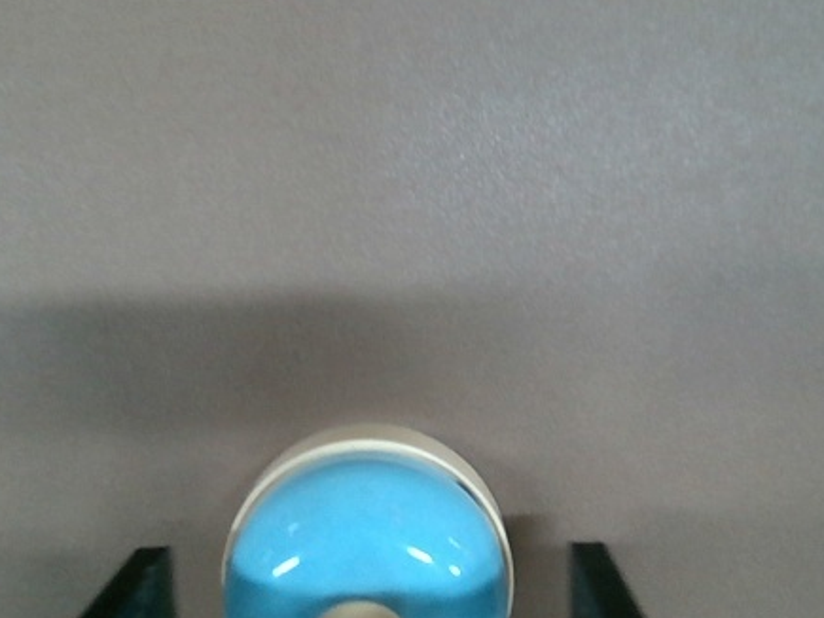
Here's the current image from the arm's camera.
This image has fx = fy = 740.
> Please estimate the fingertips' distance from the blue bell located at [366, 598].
The straight-line distance between the gripper tips and the blue bell located at [366, 598] is 33 millimeters.
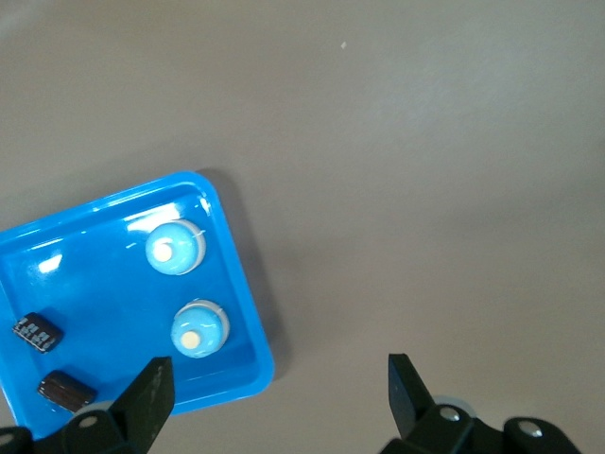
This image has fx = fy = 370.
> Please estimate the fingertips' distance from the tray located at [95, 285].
The straight-line distance between the gripper tips and the tray located at [95, 285] is 370 millimeters.
